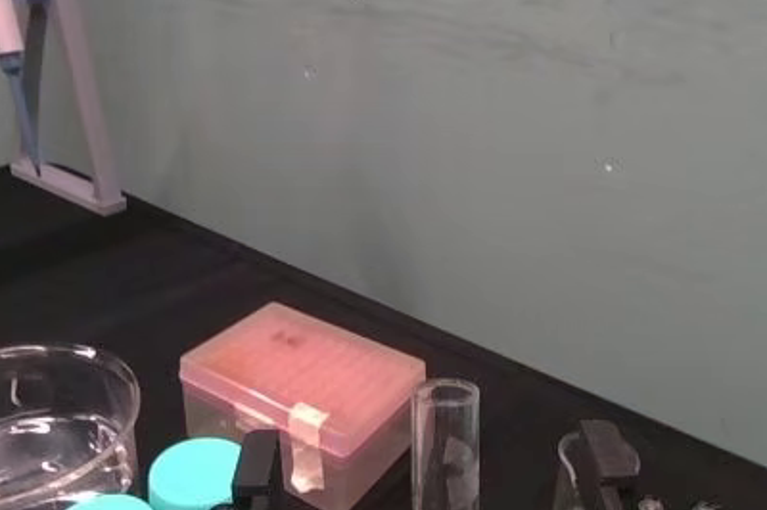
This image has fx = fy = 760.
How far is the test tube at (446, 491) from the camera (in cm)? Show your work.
Actual span ≈ 1.8 cm
Opposite edges: (413, 491), (478, 491)
Span in pixels = 478 - 413 = 65 px
Depth = focal length · actual span / span in pixels = 760 · 1.8 / 65 = 21.0 cm
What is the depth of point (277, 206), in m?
1.08
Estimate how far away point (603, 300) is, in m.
0.80
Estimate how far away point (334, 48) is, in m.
0.93
